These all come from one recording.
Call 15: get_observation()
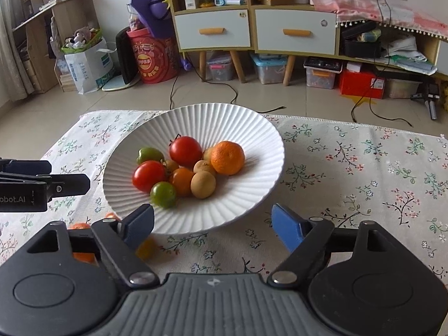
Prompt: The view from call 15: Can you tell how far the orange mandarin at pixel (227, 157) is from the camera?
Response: around 0.255 metres

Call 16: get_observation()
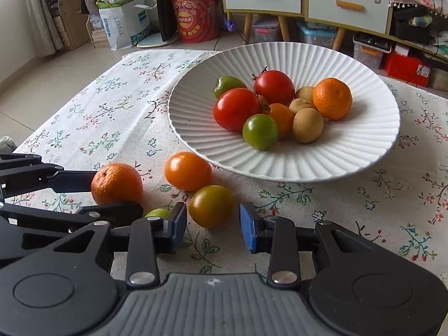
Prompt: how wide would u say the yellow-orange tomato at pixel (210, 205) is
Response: around 0.032 metres

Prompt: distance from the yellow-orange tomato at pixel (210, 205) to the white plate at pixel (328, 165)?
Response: around 0.083 metres

